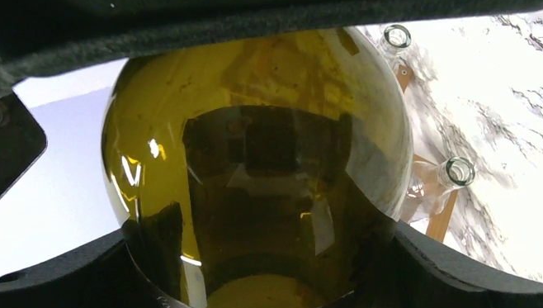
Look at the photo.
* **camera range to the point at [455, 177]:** 12.7 inches.
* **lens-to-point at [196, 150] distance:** 2.7 inches.
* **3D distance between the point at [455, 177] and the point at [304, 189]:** 11.9 inches.
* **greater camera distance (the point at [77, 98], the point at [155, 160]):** The point at [77, 98].
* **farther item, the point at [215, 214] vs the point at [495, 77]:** The point at [495, 77].
